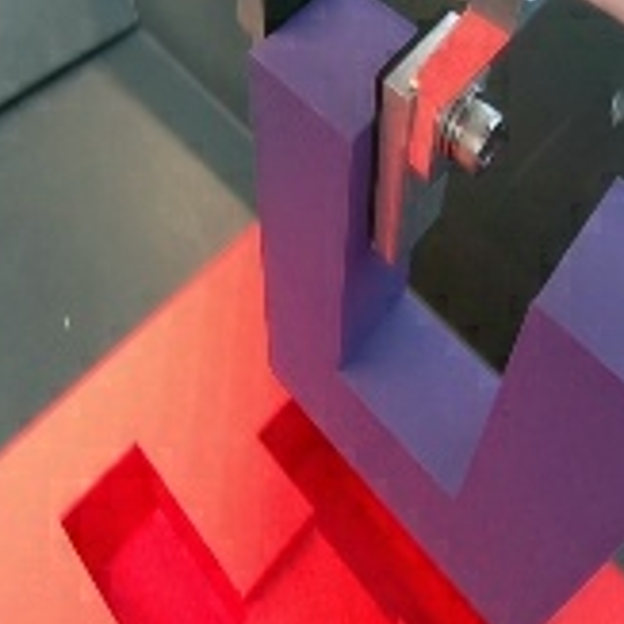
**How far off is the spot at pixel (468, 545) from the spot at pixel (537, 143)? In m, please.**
about 0.15 meters

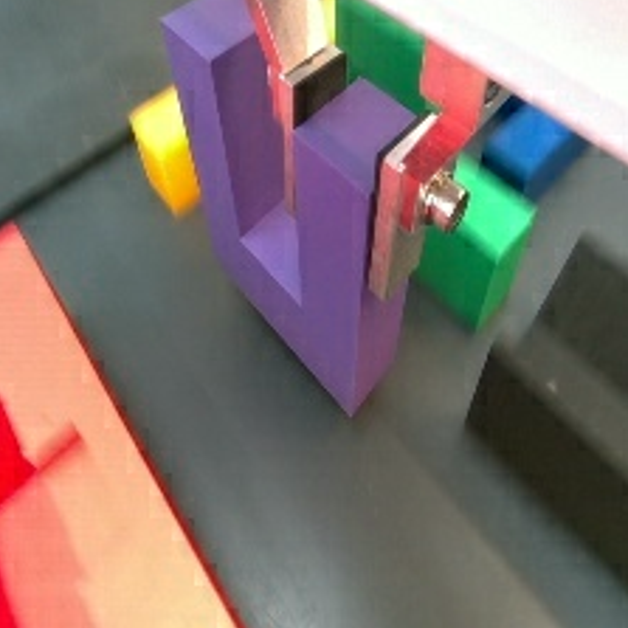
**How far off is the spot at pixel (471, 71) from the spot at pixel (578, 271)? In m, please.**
about 0.15 meters

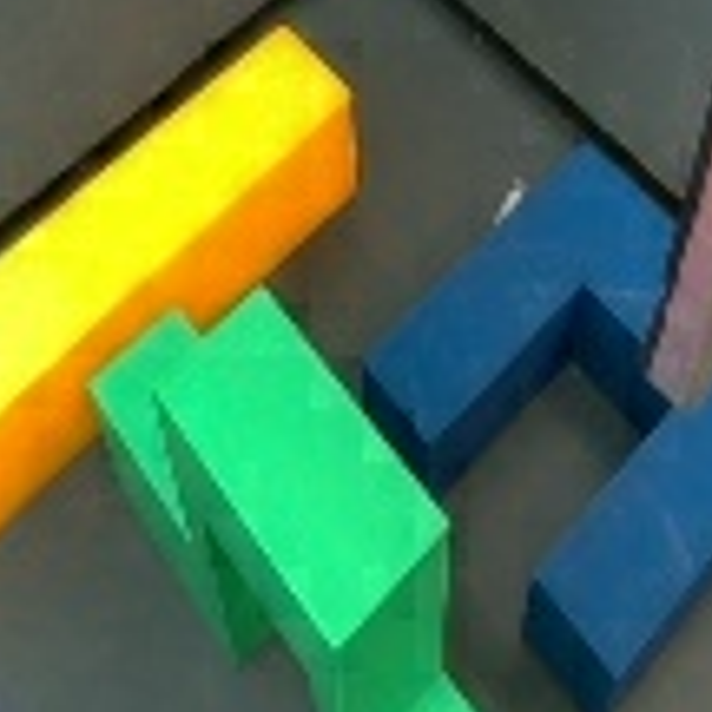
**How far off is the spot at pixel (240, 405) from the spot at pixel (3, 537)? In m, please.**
about 0.14 meters

